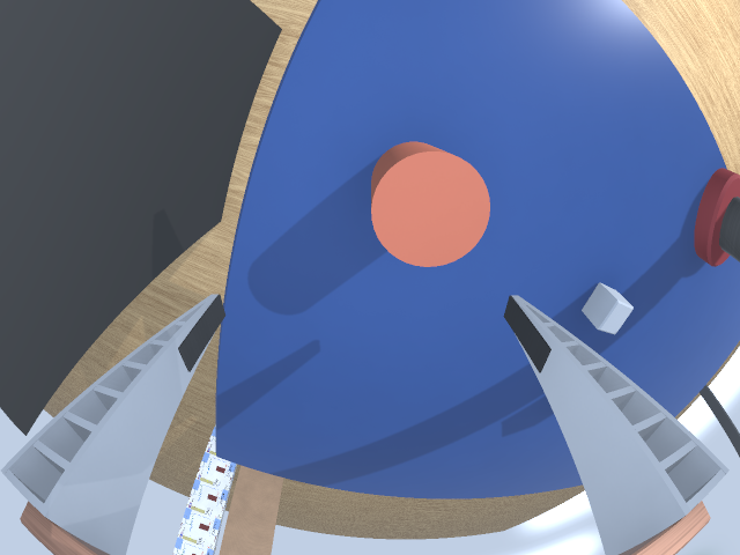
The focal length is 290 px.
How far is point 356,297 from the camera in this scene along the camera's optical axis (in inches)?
6.57

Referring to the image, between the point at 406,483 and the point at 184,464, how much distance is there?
2.69 meters

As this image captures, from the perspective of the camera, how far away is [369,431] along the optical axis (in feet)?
0.79

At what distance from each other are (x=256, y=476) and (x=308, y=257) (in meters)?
1.32

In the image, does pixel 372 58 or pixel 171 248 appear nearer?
pixel 372 58

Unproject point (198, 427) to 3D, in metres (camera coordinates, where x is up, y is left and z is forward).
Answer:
(-0.933, 1.070, 1.445)

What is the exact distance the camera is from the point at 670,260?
0.495 feet

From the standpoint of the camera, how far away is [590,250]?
149 millimetres

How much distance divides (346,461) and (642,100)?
405 millimetres

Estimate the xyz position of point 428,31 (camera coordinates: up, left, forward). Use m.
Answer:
(0.109, -0.026, 0.097)

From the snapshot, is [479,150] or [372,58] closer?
[372,58]

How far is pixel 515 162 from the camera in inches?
4.98

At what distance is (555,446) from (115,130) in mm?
708

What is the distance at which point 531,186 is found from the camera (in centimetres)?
13.2

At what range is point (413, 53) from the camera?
0.337 ft

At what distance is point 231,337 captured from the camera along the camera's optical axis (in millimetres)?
184

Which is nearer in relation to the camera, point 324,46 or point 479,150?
point 324,46
